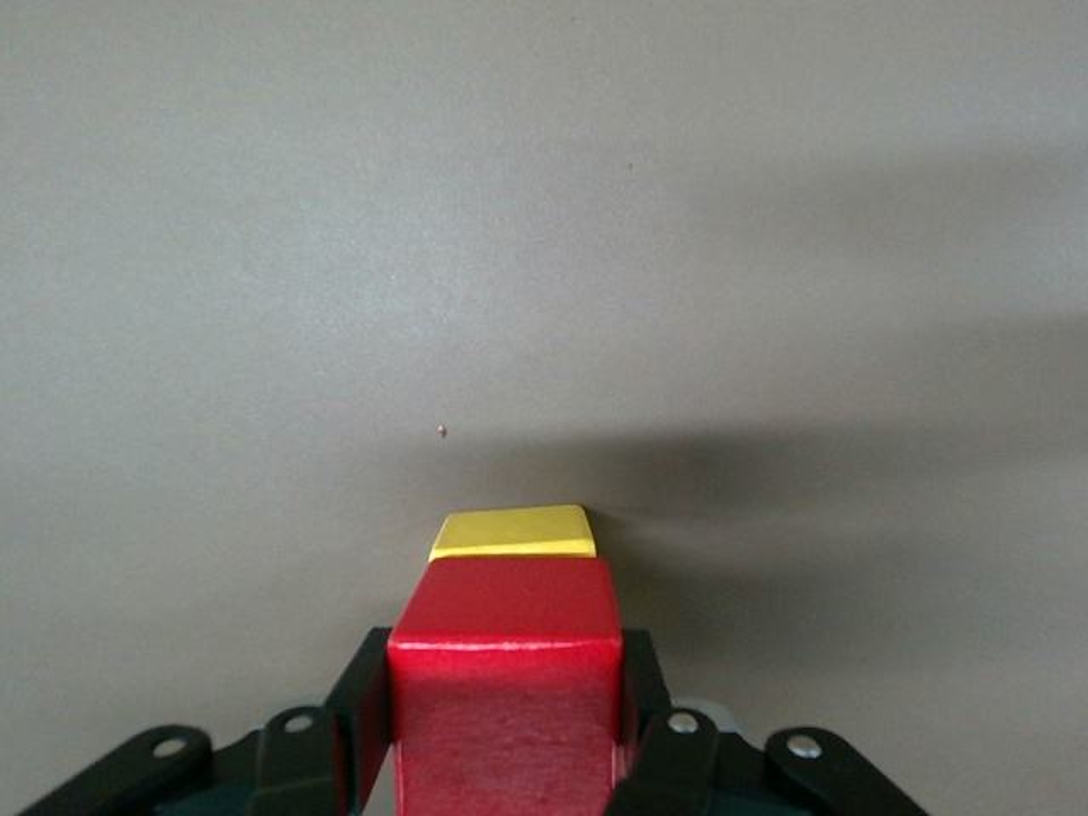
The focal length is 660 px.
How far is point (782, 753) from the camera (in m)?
0.10
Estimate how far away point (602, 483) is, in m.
0.24
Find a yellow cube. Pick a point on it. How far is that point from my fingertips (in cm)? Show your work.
Where the fingertips would meet: at (507, 664), depth ≈ 16.4 cm
Yellow cube: at (512, 532), depth ≈ 20.8 cm
Forward = object depth − fingertip depth = 20.8 − 16.4 = 4.4 cm
Right of the fingertips ≈ -0.1 cm
Down from the fingertips ≈ -2.5 cm
Total distance = √(forward² + right² + down²) = √(4.4² + (-0.1)² + (-2.5)²) = 5.1 cm
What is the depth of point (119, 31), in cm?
22.2
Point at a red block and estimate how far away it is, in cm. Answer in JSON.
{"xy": [504, 680], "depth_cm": 13.6}
